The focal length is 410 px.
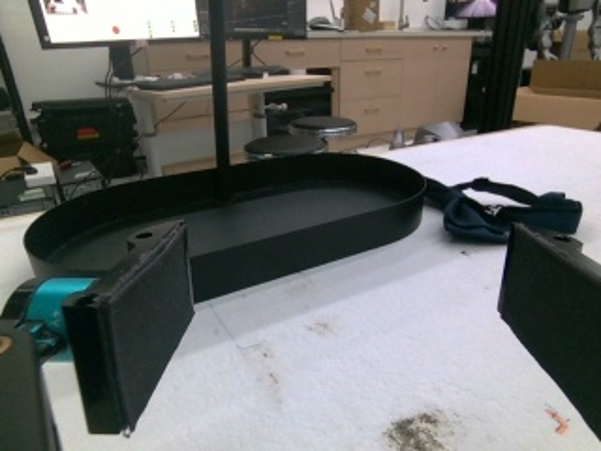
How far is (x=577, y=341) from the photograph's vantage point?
7.4cm

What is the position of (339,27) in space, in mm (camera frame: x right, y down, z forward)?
(277, -1427, 2922)

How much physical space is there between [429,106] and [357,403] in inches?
139.29

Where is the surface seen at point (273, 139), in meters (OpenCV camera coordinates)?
(-0.107, -0.336, 1.606)

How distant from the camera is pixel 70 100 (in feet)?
8.363

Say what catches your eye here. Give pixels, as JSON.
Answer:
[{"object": "bow tie", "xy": [500, 211]}, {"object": "oval tray", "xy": [301, 220]}]

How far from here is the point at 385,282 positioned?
25.1 cm

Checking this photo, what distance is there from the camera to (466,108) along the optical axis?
142.63 inches

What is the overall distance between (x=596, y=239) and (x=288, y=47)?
265.9 cm

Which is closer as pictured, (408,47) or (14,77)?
(14,77)

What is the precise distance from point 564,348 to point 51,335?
96 mm

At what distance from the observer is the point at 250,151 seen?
1.513 m

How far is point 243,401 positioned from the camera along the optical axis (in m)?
0.170

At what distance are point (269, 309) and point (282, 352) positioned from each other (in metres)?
0.036

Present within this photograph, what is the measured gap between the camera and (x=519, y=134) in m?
0.623

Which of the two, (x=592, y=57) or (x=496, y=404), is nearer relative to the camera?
(x=496, y=404)

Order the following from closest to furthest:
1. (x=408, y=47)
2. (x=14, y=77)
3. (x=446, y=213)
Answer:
(x=446, y=213) < (x=14, y=77) < (x=408, y=47)

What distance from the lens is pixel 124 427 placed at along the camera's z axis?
0.068 meters
